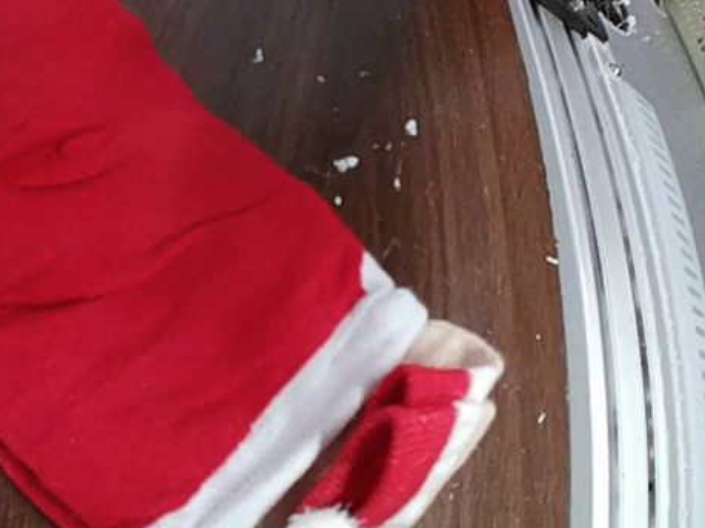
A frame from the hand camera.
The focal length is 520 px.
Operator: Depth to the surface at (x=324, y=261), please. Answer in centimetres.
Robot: 10.8
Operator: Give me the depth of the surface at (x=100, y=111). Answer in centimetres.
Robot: 9.8
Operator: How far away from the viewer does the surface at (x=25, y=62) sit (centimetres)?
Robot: 9.3
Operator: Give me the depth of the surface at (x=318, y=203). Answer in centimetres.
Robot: 11.4
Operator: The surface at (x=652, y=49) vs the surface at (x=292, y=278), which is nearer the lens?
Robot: surface at (x=292, y=278)
